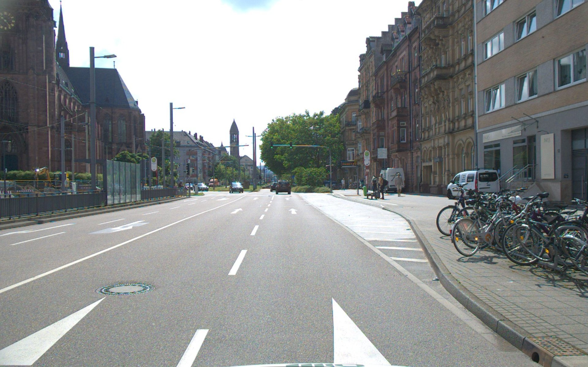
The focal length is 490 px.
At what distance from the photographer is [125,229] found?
1597 cm

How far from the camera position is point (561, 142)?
24614 millimetres

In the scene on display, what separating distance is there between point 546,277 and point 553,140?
20511 mm

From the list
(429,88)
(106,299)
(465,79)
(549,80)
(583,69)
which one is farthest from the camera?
(429,88)

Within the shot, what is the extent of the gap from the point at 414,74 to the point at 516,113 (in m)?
22.2

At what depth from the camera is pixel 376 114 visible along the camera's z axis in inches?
2763

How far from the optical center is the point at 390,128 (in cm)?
5543

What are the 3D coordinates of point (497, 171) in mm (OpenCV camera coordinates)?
(12100, -547, 30184)

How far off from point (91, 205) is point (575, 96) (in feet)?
83.1

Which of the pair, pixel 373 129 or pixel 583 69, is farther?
pixel 373 129

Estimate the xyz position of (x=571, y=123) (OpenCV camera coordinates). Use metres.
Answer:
(13.06, -2.63, 23.73)

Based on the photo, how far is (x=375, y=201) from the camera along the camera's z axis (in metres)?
30.7

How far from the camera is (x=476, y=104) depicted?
3483 centimetres

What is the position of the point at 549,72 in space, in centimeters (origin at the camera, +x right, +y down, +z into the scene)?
(1294, -530, 2553)

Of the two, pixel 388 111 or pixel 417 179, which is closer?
pixel 417 179

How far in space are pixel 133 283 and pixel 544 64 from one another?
25.2 meters

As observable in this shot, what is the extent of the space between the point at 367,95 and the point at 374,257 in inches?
2699

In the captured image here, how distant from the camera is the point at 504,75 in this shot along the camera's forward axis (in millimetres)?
30610

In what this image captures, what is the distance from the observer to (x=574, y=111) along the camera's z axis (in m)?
23.4

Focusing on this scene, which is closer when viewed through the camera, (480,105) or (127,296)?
(127,296)

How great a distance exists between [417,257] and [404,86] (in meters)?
45.1

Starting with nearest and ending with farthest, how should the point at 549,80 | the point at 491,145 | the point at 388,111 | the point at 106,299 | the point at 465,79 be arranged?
1. the point at 106,299
2. the point at 549,80
3. the point at 491,145
4. the point at 465,79
5. the point at 388,111

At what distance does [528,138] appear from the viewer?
91.5 ft
